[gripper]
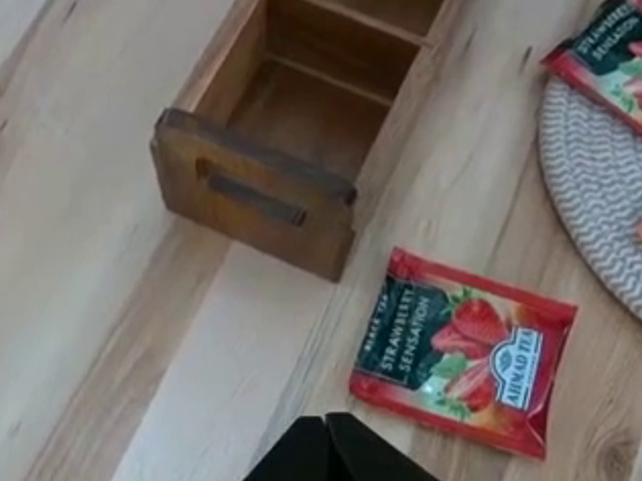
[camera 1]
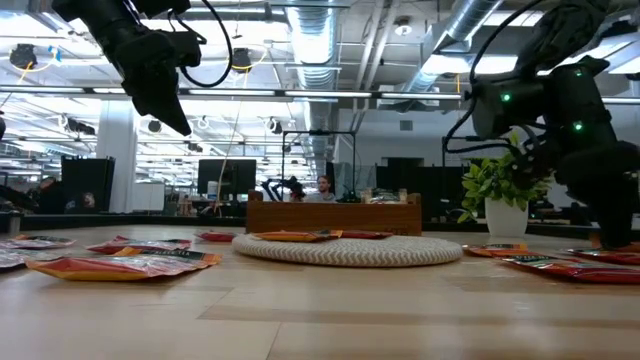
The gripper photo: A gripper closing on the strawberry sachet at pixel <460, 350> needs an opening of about 7 cm.
